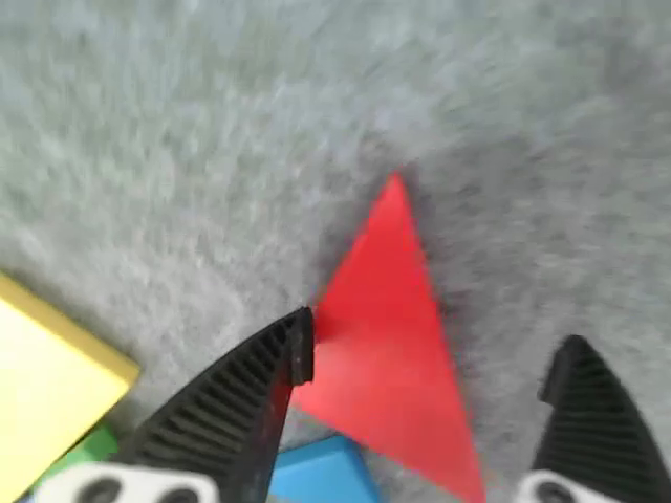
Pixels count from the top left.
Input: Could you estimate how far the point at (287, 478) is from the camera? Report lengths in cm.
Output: ~14.9 centimetres
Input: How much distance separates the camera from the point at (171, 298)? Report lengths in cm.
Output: ~13.0 centimetres
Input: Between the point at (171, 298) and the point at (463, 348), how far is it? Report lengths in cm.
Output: ~8.3 centimetres
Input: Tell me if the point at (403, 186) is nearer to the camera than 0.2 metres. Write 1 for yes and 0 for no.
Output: 1
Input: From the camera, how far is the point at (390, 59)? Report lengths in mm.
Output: ~106 millimetres
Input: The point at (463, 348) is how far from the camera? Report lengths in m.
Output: ~0.135 metres
